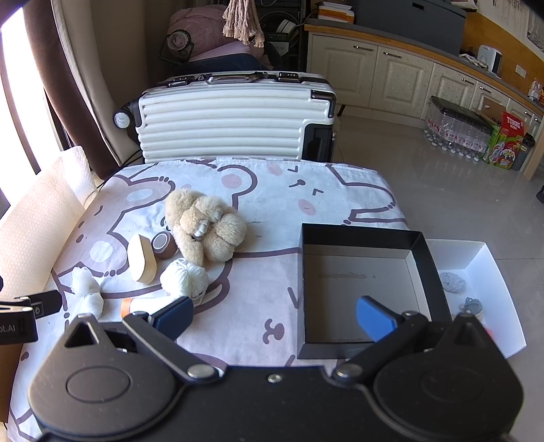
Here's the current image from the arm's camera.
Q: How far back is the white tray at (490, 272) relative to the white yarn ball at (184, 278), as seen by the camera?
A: 6.4 in
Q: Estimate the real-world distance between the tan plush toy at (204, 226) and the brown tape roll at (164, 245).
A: 3.1 in
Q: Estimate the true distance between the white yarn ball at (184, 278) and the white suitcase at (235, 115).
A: 14.8 in
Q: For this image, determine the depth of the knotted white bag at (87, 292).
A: 11.9 in
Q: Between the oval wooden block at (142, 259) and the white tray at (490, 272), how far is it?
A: 30.0 in
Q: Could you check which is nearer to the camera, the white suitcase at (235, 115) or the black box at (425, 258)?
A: the black box
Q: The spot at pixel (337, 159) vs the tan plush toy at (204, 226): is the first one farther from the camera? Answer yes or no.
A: yes
